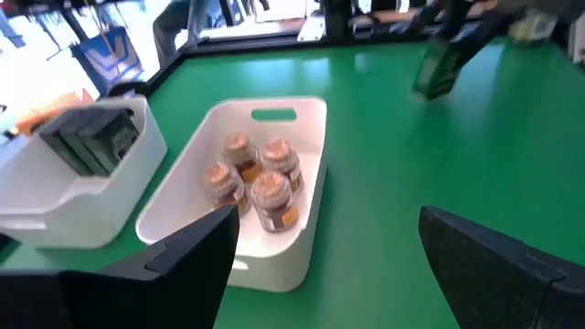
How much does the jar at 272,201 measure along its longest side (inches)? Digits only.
2.5
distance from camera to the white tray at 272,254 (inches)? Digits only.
8.0
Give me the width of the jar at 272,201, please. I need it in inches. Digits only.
1.4
